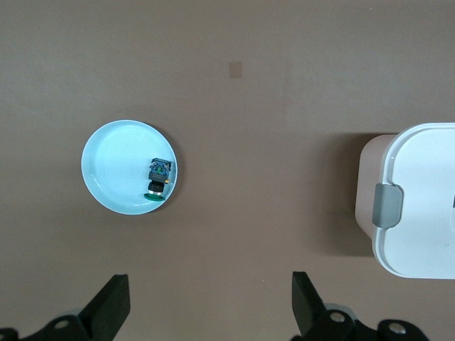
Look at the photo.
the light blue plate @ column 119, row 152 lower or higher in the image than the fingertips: Higher.
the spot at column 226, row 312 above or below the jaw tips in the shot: Below.
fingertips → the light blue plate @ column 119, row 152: 437 mm.
